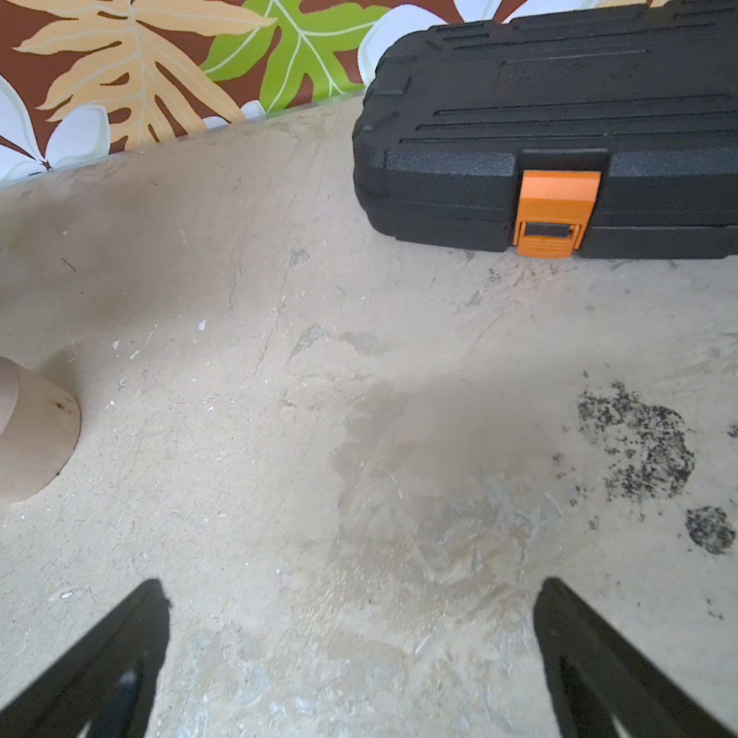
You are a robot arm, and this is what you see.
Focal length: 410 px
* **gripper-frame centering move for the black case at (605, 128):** right: 13 centimeters, up: 10 centimeters
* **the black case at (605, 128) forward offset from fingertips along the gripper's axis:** 18 centimeters
